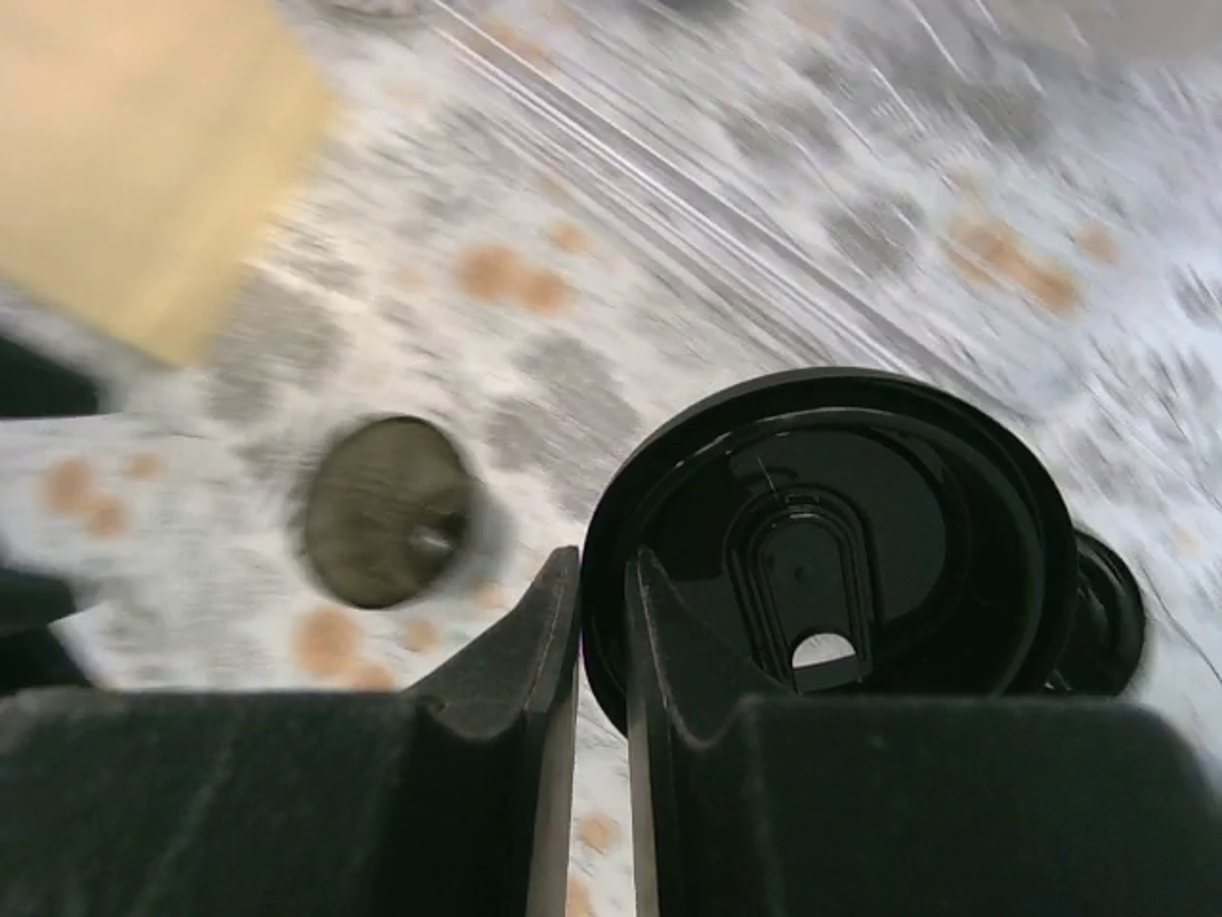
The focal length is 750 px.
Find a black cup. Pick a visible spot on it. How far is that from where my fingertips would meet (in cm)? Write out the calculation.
Where the fingertips would meet: at (604, 563), depth ~ 14.9 cm
Black cup: at (850, 511), depth ~ 14.5 cm
Forward = object depth - fingertip depth = 14.5 - 14.9 = -0.4 cm
Right of the fingertips ~ 4.8 cm
Down from the fingertips ~ -1.1 cm
Straight-line distance = sqrt(forward**2 + right**2 + down**2) = sqrt((-0.4)**2 + 4.8**2 + (-1.1)**2) = 4.9 cm
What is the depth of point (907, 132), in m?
0.44
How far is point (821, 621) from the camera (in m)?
0.15
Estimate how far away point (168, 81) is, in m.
0.40
